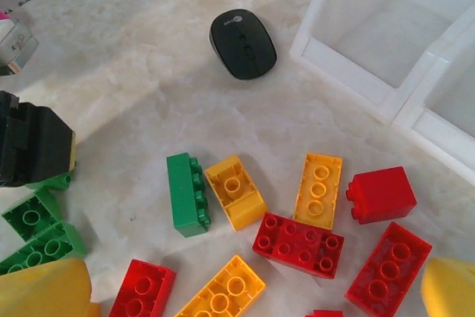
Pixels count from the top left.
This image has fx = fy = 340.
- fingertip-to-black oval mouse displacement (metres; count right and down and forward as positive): -0.01, -0.02, 0.29
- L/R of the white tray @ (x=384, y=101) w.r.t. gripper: right
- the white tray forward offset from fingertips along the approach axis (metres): 0.20
